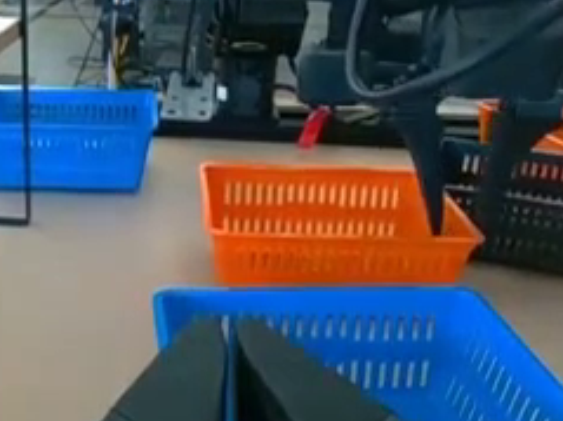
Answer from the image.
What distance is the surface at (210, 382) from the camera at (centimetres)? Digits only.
8.2
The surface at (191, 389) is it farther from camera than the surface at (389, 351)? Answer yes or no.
no
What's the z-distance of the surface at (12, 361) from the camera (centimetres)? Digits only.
35.2
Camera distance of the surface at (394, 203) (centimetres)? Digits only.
56.0
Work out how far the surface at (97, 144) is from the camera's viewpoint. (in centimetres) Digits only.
58.5
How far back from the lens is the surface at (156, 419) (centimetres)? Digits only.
7.1
